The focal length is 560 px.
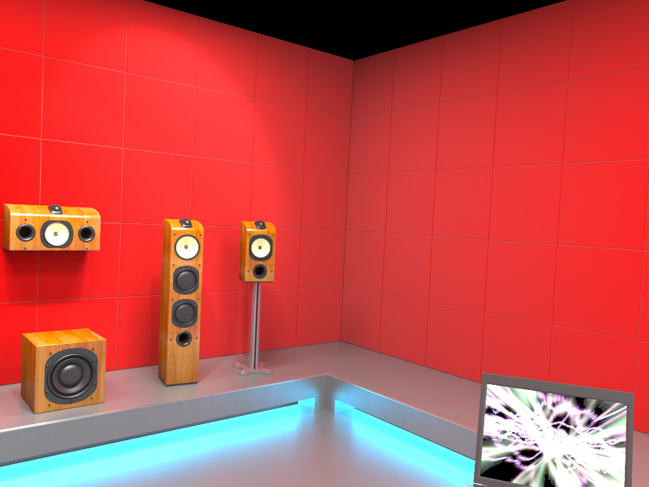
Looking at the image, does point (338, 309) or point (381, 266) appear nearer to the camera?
point (381, 266)

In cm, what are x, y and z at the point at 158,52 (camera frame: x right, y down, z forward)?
(-114, -131, 386)

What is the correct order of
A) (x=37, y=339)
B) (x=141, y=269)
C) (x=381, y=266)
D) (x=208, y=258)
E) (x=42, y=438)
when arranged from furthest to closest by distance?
(x=381, y=266)
(x=208, y=258)
(x=141, y=269)
(x=37, y=339)
(x=42, y=438)

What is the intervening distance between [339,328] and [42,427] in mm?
2735

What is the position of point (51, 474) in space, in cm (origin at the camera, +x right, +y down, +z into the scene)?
(-137, 116, 282)

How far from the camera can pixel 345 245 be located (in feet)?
16.5

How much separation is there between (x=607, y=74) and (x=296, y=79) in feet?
7.63

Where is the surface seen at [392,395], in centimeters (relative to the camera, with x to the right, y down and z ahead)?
(43, 96, 355)

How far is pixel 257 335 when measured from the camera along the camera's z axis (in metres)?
3.90

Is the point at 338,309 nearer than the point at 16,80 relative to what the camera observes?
No

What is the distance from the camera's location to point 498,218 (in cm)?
381

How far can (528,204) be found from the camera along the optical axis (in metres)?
3.64

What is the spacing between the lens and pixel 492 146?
3.85 meters

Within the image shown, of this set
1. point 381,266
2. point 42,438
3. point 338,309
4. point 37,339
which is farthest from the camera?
point 338,309

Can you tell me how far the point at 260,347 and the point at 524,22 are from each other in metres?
3.04

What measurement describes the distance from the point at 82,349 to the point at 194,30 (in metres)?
2.33

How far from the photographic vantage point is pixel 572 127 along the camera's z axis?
3412 mm

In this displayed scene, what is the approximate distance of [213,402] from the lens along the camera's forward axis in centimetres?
340

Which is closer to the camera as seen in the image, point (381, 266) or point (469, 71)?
point (469, 71)

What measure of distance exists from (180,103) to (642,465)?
11.5 feet

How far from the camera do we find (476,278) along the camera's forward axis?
395 centimetres

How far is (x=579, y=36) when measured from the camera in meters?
3.38

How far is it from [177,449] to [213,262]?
1.46 m
